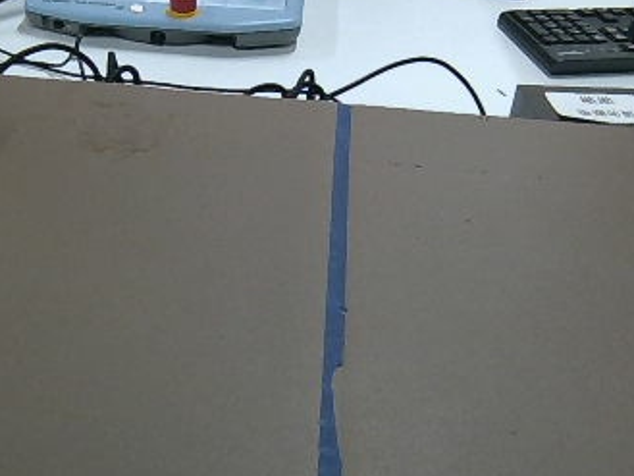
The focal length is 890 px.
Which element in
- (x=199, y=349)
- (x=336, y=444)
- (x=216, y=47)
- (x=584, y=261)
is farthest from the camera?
(x=216, y=47)

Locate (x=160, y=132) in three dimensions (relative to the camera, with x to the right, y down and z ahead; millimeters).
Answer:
(-104, -71, 587)

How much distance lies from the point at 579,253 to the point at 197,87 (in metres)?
0.466

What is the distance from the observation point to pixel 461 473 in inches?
14.90

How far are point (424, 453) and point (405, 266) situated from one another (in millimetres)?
132

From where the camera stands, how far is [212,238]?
0.497m

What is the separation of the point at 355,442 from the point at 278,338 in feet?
0.236

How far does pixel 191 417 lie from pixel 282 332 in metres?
0.071

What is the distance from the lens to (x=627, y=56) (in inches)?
37.87

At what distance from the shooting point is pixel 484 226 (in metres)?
0.531

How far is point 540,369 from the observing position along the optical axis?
1.429 ft

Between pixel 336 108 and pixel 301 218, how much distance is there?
0.140 meters

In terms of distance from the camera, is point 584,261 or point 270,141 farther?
point 270,141

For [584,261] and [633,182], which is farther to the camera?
[633,182]

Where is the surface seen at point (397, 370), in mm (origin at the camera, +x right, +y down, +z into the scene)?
(38, 63, 426)

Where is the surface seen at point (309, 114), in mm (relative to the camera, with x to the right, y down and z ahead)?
(-6, -86, 621)

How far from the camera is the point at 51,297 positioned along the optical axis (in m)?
0.443

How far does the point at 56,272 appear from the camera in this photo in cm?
45.9

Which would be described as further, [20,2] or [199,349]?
[20,2]

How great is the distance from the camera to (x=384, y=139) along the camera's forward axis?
60.3 cm

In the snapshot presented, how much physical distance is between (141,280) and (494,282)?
18.9 centimetres

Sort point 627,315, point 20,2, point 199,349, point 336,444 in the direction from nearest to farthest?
point 336,444, point 199,349, point 627,315, point 20,2

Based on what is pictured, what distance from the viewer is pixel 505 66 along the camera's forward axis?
959 millimetres
